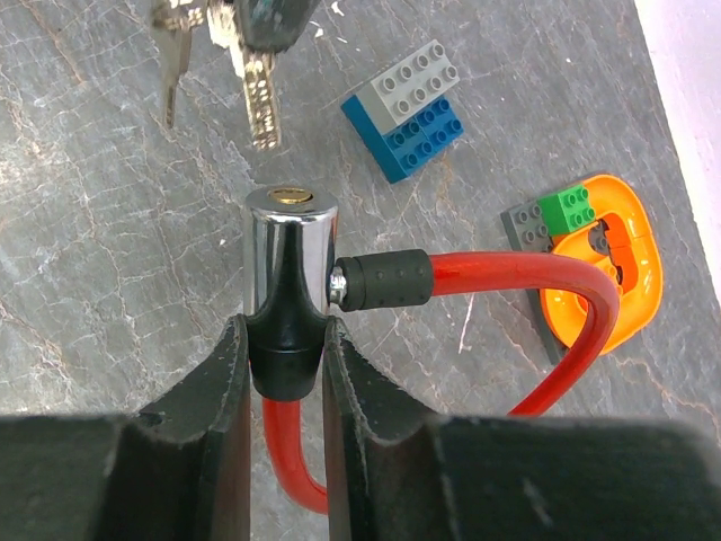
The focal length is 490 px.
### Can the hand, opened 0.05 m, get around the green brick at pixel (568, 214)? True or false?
true

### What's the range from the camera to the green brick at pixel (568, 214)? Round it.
Approximately 0.37 m.

